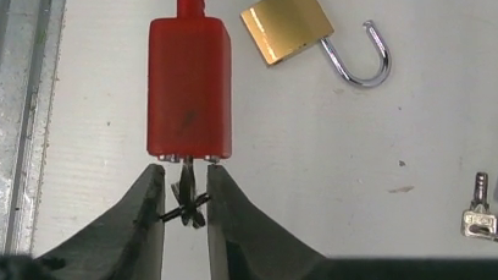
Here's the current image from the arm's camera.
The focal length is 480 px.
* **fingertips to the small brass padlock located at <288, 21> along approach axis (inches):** 6.3
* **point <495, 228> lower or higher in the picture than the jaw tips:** lower
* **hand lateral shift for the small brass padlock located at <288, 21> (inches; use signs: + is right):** 2.5
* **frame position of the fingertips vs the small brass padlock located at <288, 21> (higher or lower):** lower
